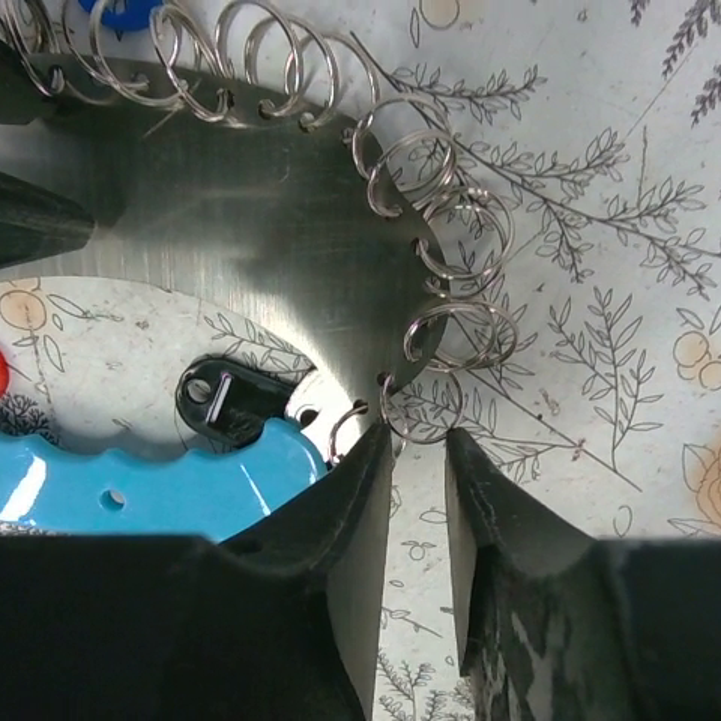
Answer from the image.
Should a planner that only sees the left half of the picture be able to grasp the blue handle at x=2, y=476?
yes
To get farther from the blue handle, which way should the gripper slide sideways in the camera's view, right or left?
right
